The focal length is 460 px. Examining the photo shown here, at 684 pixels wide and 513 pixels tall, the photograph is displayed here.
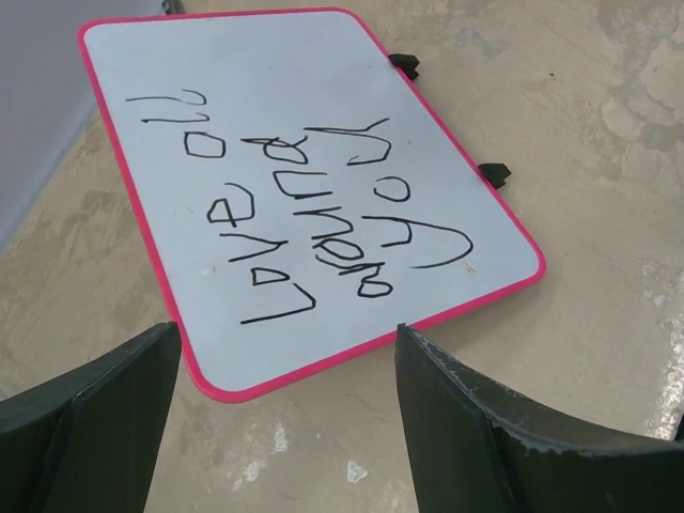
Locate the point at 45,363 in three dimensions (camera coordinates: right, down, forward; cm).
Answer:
(-33.0, 12.0, 48.3)

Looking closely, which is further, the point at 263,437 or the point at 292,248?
the point at 263,437

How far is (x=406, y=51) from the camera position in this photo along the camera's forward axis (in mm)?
496

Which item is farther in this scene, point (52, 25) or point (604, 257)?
point (52, 25)

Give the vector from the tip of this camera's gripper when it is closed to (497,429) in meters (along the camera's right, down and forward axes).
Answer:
(0.043, 0.002, -0.074)

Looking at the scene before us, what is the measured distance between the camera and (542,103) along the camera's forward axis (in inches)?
17.21

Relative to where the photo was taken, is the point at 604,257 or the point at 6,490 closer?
the point at 6,490

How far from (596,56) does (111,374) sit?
49.3 cm

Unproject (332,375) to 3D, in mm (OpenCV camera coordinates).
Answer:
(-9, 104, 401)

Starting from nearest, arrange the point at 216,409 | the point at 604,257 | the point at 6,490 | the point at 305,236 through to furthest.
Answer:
the point at 6,490
the point at 305,236
the point at 604,257
the point at 216,409

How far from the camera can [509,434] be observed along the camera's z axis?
7.0 cm

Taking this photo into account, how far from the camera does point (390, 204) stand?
354 mm

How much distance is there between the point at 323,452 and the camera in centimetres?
38.2

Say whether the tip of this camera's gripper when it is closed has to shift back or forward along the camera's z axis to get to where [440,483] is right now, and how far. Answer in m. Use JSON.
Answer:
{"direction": "back", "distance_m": 0.048}

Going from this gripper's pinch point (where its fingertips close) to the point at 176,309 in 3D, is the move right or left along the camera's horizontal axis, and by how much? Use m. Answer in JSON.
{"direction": "left", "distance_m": 0.078}

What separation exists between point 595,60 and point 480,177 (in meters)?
0.167

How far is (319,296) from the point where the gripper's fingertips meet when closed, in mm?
147

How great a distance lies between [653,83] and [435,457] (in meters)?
0.444

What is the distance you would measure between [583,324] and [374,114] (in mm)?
240

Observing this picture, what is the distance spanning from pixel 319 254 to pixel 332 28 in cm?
27.6

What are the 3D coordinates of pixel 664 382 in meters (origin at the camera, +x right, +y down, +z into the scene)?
(0.229, 0.090, 0.341)

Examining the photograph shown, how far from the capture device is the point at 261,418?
0.404 metres

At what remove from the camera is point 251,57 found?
15.94 inches

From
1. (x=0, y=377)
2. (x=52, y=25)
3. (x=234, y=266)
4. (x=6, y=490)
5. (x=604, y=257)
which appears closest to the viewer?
(x=6, y=490)

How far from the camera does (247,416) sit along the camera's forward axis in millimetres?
407

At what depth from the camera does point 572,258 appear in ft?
1.263

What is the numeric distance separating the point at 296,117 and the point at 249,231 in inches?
4.91
